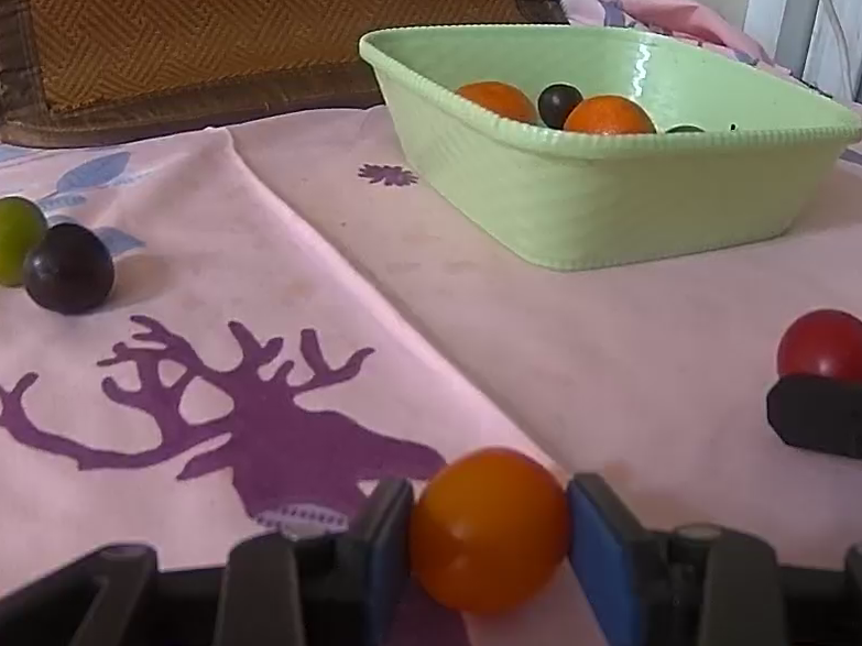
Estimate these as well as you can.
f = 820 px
Input: Pulling the dark round fruit seen at column 68, row 275 toward the side edge of the photo it's farthest from: left or right?
Output: right
Input: Should someone behind the camera, looking the same way, grab the pale green basket seen at column 569, row 200 with their right or left hand to avoid reaching across their body?
Output: right
Input: With two side-by-side cameras at this spot, which would have the smaller pixel offset between views: the orange tomato seen at column 490, row 528 or the green fruit seen at column 7, row 230?
Output: the green fruit
Input: If the robot grabbed the orange tomato seen at column 490, row 528 when it meant to grab the dark round fruit seen at column 68, row 275, did it err to the right or left?
Output: right
